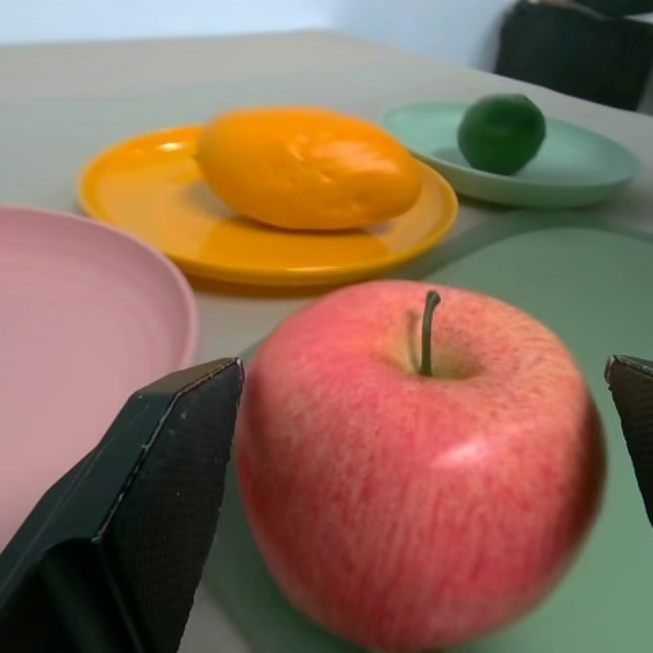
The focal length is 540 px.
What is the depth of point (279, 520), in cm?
8.9
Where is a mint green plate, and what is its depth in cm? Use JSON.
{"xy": [582, 162], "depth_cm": 41.2}
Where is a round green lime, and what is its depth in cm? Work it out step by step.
Location: (501, 132)
Endpoints: (456, 135), (546, 135)
Size in pixels = 546 - 456 = 90 px
Real size ≈ 6.1 cm
Distance = focal length * real size / size in pixels = 540 * 6.1 / 90 = 36.6 cm
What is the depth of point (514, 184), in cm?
32.4
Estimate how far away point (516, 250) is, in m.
0.295
